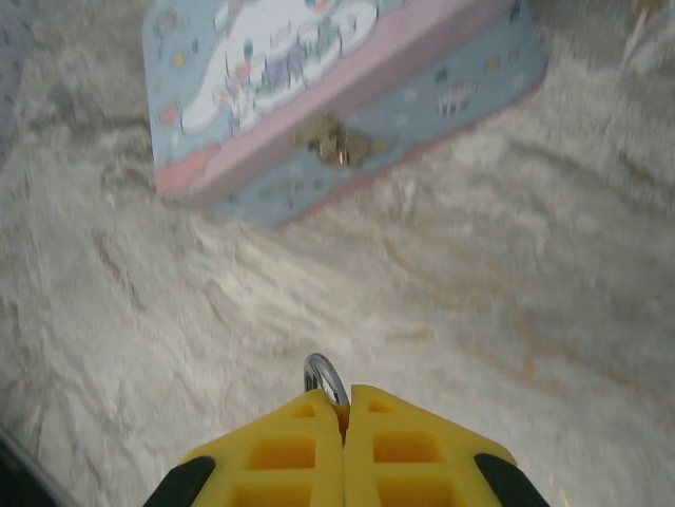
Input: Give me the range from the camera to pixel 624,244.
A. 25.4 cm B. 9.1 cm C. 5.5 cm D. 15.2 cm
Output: D. 15.2 cm
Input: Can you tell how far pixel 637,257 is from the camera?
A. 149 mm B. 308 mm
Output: A. 149 mm
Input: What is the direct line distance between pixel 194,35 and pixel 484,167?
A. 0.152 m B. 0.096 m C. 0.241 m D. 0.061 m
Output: A. 0.152 m
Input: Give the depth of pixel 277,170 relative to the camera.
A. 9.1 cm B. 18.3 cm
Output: B. 18.3 cm
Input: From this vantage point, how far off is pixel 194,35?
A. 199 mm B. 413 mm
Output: A. 199 mm
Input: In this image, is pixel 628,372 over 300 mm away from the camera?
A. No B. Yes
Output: A. No
